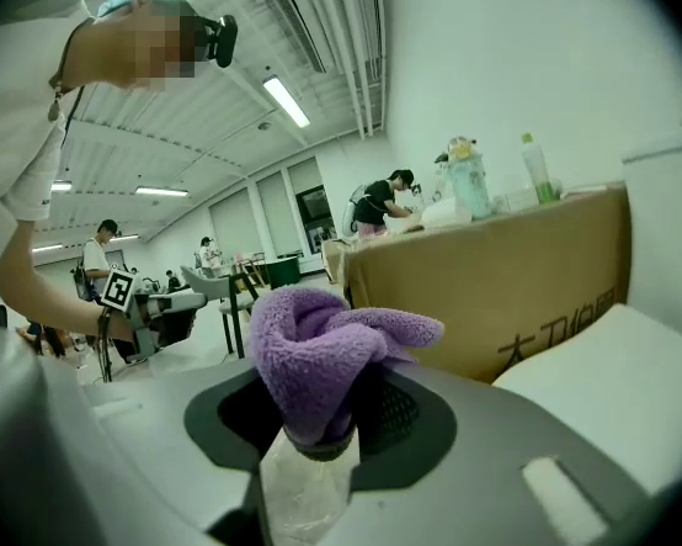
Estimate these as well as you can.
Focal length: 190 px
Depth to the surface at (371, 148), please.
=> About 3.31 metres
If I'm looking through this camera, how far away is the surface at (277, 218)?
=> About 4.11 metres
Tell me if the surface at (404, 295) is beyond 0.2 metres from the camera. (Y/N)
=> Y
